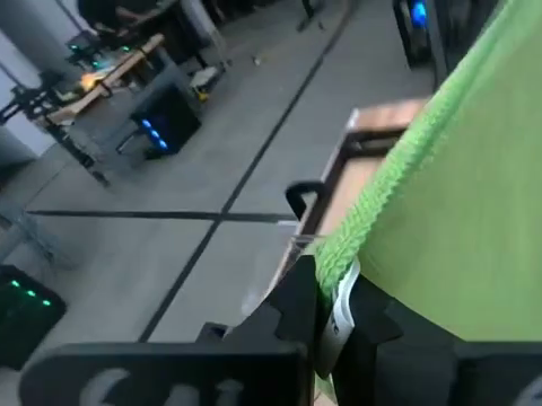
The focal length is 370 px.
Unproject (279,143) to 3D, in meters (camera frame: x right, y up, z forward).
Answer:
(0.062, 0.421, 2.610)

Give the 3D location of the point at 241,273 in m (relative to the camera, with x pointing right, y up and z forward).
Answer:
(-0.153, -0.363, 1.885)

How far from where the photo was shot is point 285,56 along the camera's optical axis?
380.8 cm

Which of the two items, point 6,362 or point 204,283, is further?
point 6,362

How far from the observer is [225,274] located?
6.344 ft

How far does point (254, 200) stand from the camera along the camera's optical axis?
2259 mm

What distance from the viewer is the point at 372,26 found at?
3.38m

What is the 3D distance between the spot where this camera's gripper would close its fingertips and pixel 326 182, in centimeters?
65.9

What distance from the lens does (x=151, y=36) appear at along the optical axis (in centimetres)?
342.8

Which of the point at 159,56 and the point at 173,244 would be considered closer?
the point at 173,244

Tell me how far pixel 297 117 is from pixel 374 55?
0.85 m

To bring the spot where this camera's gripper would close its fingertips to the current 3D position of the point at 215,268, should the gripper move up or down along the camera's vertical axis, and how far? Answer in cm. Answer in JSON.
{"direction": "down", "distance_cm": 34.0}

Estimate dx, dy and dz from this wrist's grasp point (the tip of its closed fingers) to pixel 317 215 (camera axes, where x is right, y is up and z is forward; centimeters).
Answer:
(7.8, -0.5, 59.9)

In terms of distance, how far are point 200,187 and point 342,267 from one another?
2.66 meters

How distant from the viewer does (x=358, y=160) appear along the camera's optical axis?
787 millimetres

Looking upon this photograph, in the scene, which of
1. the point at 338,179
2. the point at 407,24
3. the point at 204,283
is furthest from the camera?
the point at 407,24

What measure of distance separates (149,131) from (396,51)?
6.994 ft

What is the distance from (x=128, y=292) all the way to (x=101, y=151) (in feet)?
5.21

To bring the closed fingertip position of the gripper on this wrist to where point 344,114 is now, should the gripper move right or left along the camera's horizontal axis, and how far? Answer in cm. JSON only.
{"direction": "right", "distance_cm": 49.0}

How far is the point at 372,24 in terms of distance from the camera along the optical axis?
3421 mm

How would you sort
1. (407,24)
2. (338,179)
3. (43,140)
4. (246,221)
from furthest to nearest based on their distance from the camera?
(43,140), (407,24), (246,221), (338,179)

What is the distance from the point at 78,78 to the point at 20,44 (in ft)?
5.15

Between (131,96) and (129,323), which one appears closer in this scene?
(129,323)

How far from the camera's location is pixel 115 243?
2.73 metres

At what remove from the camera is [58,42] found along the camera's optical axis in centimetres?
397.8

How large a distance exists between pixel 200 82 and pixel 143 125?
114.4 cm

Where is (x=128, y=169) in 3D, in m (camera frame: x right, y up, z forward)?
(-1.378, 0.321, 3.567)
